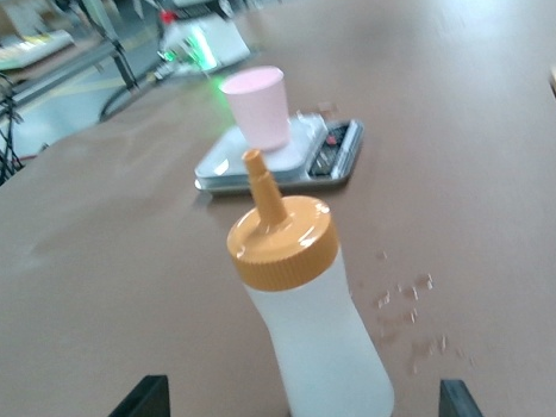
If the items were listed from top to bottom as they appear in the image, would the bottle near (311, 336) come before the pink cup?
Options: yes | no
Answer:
no
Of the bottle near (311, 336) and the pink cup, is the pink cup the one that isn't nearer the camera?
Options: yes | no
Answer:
yes
